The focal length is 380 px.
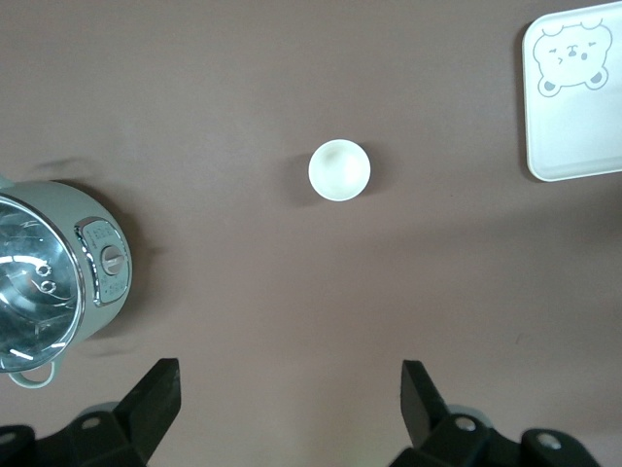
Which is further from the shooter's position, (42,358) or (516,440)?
(516,440)

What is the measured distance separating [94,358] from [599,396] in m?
0.84

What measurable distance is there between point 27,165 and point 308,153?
0.43 meters

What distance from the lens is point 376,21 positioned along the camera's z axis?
51.6cm

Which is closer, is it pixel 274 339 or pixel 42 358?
pixel 42 358

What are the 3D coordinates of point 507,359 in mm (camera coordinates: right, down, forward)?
(313, 197, 605)

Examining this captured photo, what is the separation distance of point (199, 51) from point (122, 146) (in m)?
0.18

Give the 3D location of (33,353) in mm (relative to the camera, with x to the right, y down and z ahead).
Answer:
(-381, 157, 507)

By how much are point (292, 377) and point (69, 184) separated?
469 mm

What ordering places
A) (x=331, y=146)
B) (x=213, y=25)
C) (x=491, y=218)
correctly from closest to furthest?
(x=331, y=146) < (x=213, y=25) < (x=491, y=218)

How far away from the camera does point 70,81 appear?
21.64 inches

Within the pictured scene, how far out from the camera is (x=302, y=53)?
0.53m

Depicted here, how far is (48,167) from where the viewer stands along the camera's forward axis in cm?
57.6

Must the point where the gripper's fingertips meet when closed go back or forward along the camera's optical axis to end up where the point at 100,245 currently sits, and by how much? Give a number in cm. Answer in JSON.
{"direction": "forward", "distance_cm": 33.5}

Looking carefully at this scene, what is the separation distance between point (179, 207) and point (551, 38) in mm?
581

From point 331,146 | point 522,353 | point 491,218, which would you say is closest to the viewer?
point 331,146

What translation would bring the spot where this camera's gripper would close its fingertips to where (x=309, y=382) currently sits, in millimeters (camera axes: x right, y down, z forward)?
(3, 180, 464)

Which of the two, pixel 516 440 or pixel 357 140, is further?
pixel 516 440

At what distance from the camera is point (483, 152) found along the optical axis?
54.4 centimetres

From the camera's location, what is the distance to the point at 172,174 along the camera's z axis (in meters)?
0.57

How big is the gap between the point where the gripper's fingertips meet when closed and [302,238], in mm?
421

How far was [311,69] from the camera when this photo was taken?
0.53m

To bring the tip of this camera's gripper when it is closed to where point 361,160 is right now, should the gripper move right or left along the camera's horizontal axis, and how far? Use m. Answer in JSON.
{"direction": "right", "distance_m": 0.071}

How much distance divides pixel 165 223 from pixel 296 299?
237 mm

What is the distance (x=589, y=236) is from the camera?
1.841 ft

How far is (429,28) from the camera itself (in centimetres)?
51.5

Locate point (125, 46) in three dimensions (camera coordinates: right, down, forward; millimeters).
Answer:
(-271, -275, 537)
